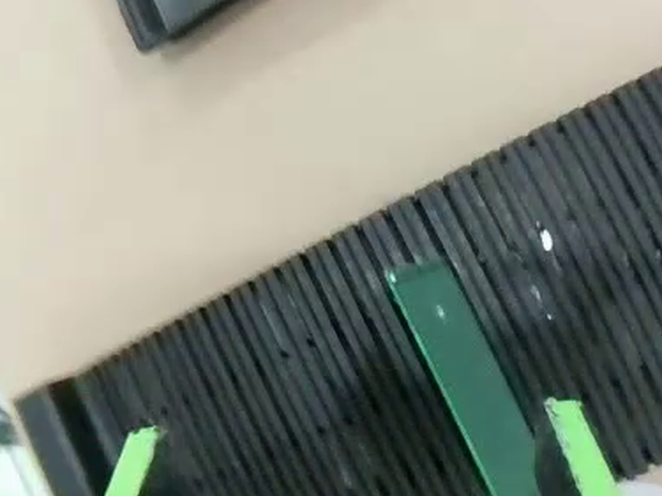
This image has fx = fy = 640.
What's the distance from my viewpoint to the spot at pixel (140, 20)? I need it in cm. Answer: 34.6
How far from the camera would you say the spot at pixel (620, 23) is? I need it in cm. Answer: 30.5
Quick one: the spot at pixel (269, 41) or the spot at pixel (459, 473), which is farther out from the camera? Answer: spot at pixel (269, 41)
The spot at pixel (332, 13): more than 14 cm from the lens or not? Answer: Yes
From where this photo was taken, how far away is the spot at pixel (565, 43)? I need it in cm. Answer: 31.2
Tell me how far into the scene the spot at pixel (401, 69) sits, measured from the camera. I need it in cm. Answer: 33.5
